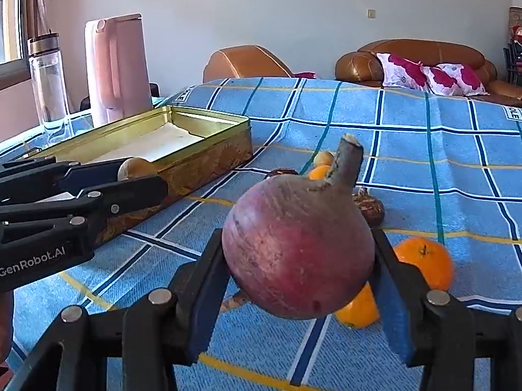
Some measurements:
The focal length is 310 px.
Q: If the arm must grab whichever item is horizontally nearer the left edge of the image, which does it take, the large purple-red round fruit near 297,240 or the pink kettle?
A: The pink kettle
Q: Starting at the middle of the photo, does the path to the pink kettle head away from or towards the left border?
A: Towards
